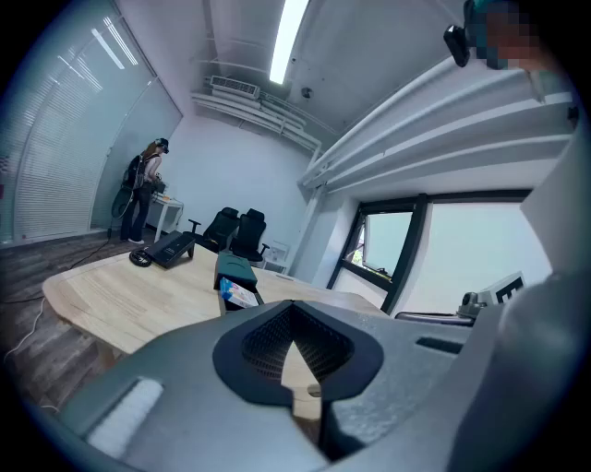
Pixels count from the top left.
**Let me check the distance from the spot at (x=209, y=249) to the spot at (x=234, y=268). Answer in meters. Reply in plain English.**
1.54 metres

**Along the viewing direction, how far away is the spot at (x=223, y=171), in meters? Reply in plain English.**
2.38 metres or so.

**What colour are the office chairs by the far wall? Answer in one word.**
Black

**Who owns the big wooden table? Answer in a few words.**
Can't tell from the photo.

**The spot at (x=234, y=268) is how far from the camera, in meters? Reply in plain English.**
About 0.53 metres.

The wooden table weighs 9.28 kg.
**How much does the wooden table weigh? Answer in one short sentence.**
The wooden table weighs 9.28 kg.

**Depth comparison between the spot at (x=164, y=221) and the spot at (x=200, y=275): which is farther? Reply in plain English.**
The spot at (x=164, y=221) is the more distant one.

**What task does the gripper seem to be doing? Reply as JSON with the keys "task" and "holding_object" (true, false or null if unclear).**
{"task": "unclear, the gripper is facing a table with a few items on it", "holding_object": null}

